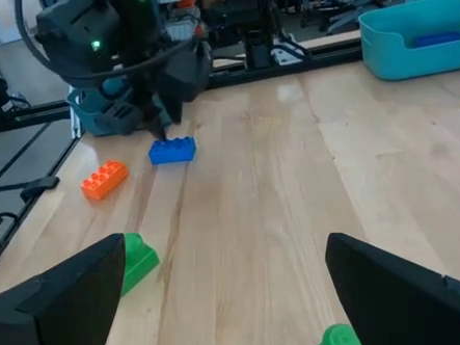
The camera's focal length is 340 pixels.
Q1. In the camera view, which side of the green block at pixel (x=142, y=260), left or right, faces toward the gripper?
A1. right

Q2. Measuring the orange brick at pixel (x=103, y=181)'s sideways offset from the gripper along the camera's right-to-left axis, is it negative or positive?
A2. positive

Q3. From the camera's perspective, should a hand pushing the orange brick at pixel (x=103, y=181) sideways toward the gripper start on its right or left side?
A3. left

